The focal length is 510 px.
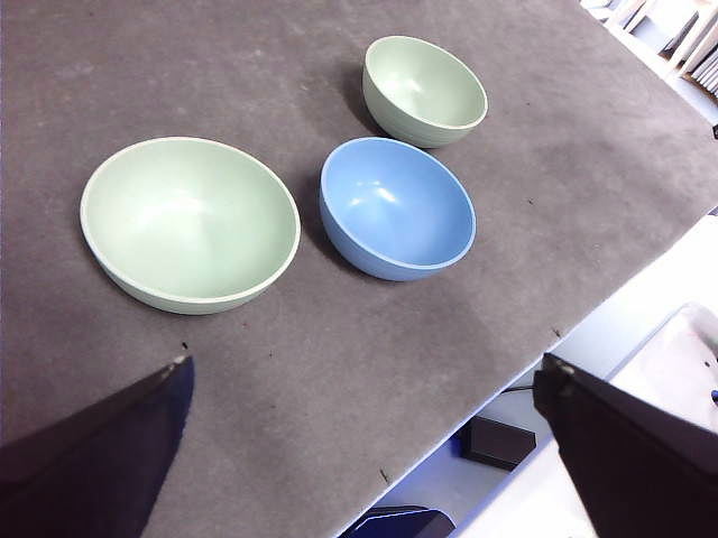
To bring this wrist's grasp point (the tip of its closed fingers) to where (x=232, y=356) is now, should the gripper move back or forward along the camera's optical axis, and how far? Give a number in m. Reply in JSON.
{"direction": "forward", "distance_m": 0.223}

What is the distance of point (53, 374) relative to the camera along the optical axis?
30.9 centimetres

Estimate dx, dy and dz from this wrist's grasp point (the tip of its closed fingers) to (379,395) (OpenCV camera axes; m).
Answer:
(0.009, 0.066, 0.244)

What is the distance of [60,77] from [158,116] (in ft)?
0.28

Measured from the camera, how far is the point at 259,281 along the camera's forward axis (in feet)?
1.12

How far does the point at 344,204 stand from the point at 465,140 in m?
0.21

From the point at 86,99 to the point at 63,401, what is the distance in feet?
0.86

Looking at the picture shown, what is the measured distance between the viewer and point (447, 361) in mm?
415

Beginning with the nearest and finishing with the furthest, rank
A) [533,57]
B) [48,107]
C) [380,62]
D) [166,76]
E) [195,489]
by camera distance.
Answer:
1. [195,489]
2. [48,107]
3. [166,76]
4. [380,62]
5. [533,57]

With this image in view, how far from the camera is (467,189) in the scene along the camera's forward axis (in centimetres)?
54.7

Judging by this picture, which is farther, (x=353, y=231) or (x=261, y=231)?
(x=353, y=231)

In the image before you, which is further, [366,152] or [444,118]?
[444,118]

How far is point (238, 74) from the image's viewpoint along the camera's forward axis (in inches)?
20.36

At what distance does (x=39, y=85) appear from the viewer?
0.42 m

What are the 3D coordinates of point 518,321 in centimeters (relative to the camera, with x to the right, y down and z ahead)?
(13.9, 4.7, 46.7)

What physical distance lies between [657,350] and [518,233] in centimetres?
18.0

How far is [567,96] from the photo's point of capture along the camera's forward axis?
74.1cm

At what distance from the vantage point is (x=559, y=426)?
0.10 meters

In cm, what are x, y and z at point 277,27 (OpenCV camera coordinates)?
(-10.2, -27.8, 58.6)

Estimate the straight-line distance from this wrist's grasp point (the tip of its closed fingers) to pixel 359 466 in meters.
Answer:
0.24

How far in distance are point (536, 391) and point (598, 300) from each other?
0.45 metres

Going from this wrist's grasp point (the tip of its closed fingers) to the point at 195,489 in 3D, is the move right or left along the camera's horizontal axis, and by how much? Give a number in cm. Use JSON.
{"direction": "left", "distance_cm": 2.7}

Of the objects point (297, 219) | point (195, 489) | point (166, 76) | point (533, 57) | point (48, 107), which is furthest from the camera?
point (533, 57)

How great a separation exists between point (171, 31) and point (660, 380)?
59.1 centimetres

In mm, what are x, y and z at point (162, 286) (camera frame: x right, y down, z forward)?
(-142, 12, 355)

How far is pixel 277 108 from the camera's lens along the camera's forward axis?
511mm

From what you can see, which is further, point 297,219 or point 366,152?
point 366,152
